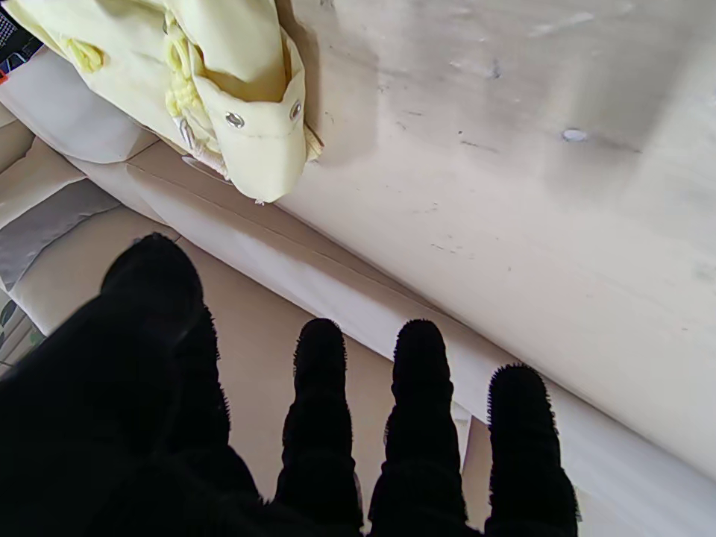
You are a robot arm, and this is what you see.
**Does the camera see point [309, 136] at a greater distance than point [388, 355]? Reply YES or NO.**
NO

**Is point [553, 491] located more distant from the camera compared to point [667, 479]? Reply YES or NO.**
NO

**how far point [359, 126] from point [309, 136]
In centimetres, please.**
5.6

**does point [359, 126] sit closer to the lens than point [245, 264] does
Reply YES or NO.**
YES

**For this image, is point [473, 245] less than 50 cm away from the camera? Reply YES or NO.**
YES

